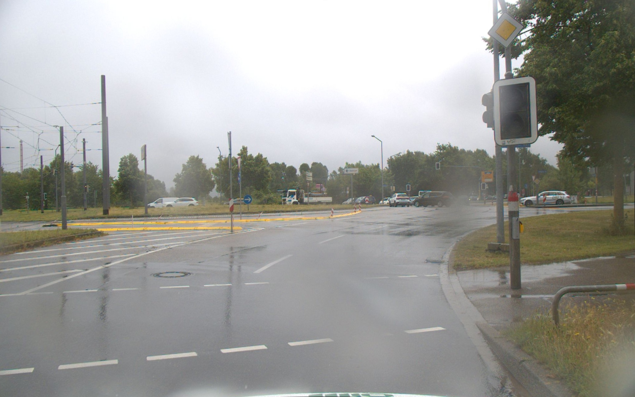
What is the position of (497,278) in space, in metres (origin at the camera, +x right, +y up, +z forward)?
(3.06, -1.39, 9.35)

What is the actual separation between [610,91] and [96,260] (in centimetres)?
1408

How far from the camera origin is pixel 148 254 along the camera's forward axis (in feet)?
43.1

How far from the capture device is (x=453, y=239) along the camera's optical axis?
56.5ft

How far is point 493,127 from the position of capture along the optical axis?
8577 mm

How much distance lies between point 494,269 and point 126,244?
10.7 metres

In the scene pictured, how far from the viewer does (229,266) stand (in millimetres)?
20738

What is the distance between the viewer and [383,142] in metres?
45.4

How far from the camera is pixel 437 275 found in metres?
10.2

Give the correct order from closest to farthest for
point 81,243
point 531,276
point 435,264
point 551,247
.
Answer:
point 531,276, point 435,264, point 551,247, point 81,243

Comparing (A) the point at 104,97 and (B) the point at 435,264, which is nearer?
(B) the point at 435,264

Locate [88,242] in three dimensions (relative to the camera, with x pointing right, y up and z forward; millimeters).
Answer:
(-7209, -1396, 16401)

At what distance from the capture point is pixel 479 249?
1323cm

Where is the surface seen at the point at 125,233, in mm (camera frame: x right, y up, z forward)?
(-7348, -1362, 19850)

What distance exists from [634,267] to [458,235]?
28.0 ft

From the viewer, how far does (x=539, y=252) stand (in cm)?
1244

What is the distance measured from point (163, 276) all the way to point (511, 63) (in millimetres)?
6944

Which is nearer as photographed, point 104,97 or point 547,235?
point 547,235

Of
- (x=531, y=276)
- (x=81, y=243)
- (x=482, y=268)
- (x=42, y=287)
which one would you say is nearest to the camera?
(x=42, y=287)

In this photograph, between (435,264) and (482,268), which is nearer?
(482,268)

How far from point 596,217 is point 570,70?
11417mm

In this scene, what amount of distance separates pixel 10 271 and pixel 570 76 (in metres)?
16.9

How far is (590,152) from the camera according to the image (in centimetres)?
2401
